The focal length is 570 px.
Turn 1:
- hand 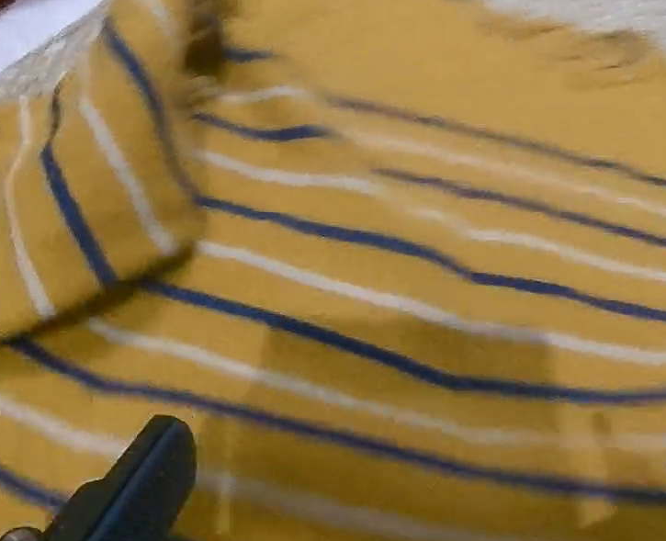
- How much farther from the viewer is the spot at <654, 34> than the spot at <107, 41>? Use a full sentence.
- Compared with the spot at <107, 41>, the spot at <654, 34> is farther from the lens by 6.8 in.
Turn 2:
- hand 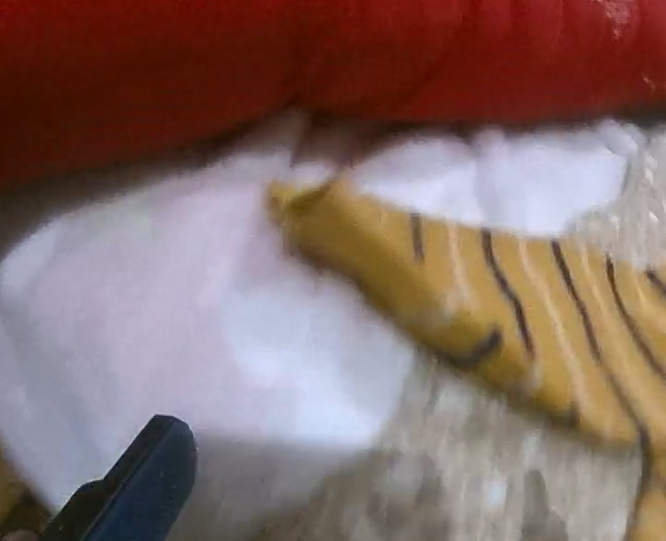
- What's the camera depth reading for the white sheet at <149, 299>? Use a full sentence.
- The distance between the lens and the white sheet at <149, 299> is 7.1 in.
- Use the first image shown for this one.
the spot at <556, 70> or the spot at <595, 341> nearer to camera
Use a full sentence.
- Between the spot at <556, 70> and the spot at <595, 341>, the lens is nearest to the spot at <595, 341>.
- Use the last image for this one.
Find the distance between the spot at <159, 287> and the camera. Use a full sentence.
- The camera sees the spot at <159, 287> at a depth of 7.2 in.
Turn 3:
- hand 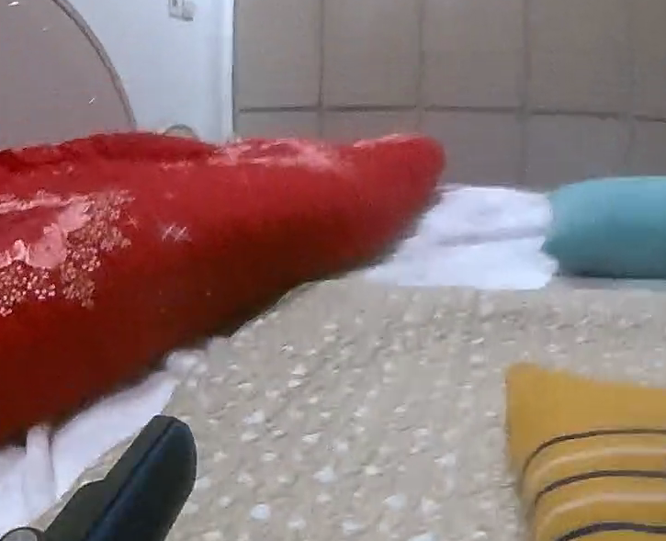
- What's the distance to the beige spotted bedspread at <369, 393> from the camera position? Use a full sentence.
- The distance between the lens and the beige spotted bedspread at <369, 393> is 20.7 in.
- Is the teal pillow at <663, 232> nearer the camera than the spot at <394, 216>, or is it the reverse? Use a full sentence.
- Between the teal pillow at <663, 232> and the spot at <394, 216>, the one closer to the camera is the teal pillow at <663, 232>.
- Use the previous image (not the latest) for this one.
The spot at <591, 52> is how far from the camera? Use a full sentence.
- The depth at the spot at <591, 52> is 13.3 in.
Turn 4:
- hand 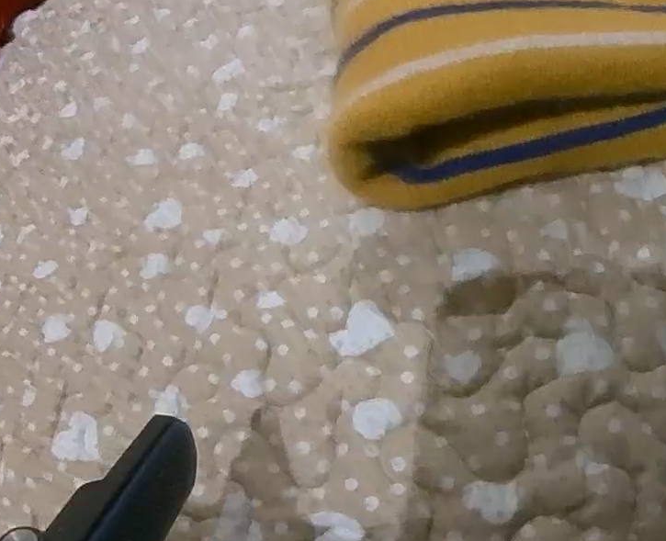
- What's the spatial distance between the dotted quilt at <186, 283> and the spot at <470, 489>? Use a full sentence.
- The direct distance between the dotted quilt at <186, 283> and the spot at <470, 489> works out to 4.5 in.
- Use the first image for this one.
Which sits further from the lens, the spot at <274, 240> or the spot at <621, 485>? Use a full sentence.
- Of the spot at <621, 485> and the spot at <274, 240>, the one with the larger depth is the spot at <274, 240>.
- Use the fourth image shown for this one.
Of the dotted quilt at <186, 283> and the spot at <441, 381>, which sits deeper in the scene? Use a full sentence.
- Between the dotted quilt at <186, 283> and the spot at <441, 381>, the object deeper in the scene is the dotted quilt at <186, 283>.
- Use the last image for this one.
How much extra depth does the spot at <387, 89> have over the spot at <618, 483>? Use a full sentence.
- The difference in camera distance, the spot at <387, 89> minus the spot at <618, 483>, is 1.4 in.
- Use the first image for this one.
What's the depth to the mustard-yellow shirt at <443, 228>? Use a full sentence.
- From the lens, the mustard-yellow shirt at <443, 228> is about 7.5 in away.
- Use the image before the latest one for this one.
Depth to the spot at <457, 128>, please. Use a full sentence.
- In camera coordinates, the spot at <457, 128> has a depth of 86.5 in.
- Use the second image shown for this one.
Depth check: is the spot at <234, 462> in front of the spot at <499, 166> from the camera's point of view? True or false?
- true
